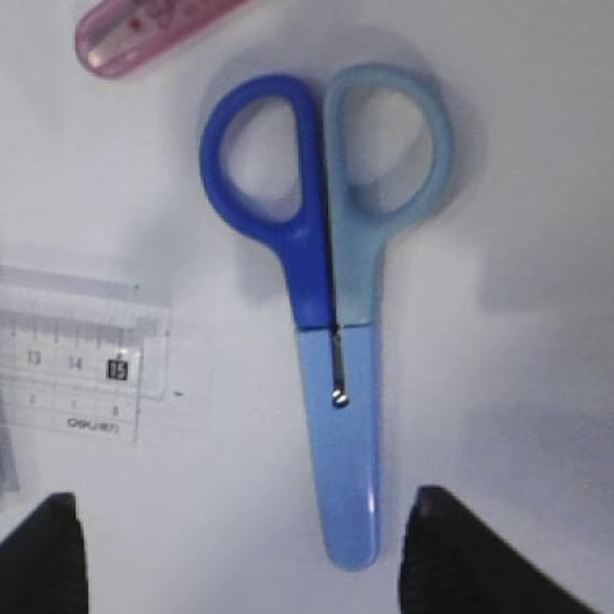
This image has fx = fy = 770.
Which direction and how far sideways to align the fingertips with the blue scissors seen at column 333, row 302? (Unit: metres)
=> 0.023 m to the right
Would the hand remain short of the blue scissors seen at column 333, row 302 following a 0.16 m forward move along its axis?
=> no
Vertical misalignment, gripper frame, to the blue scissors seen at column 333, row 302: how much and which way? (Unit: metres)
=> 0.009 m up
